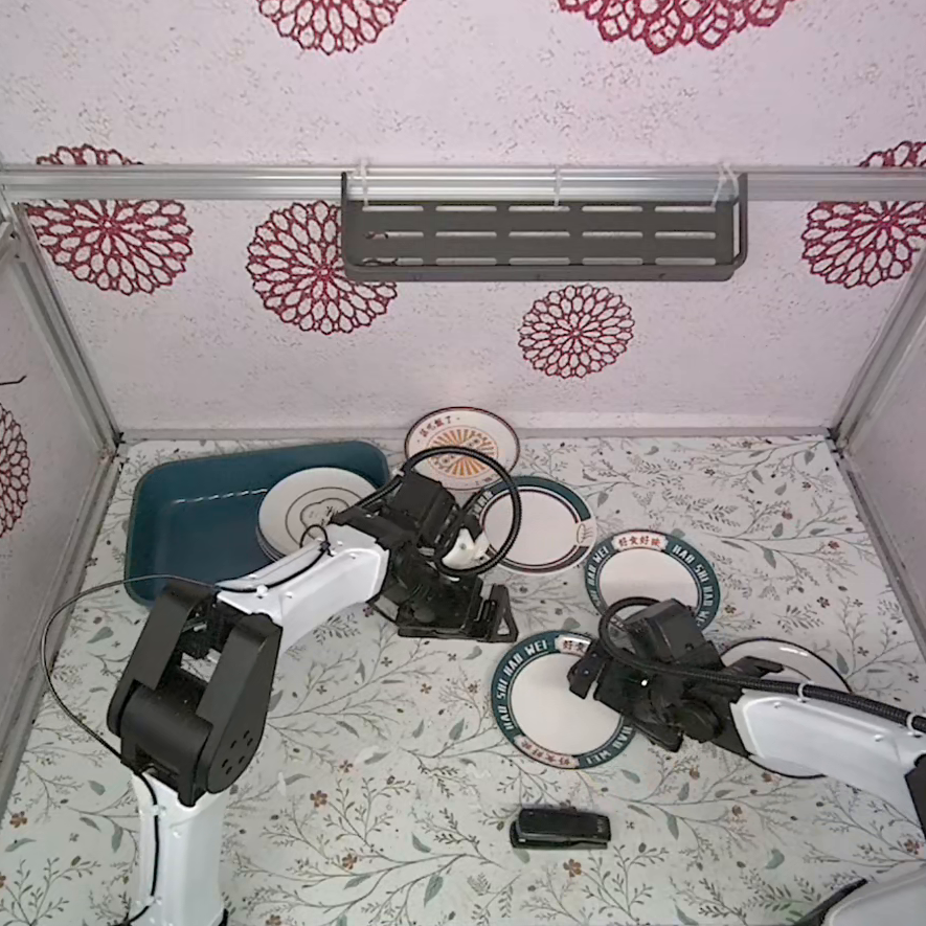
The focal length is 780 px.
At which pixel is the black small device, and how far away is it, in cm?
(533, 827), 81.8 cm
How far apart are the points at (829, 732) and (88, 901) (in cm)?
73.5
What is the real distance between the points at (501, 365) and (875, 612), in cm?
62.7
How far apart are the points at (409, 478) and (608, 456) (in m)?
0.515
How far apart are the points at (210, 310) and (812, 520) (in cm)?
92.4
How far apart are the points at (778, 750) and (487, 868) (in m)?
0.360
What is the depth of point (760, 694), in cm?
63.3
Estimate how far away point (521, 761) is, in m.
0.900
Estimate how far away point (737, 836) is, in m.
0.854
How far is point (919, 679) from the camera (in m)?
0.975
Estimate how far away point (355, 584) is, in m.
0.690
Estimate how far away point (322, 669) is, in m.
0.979
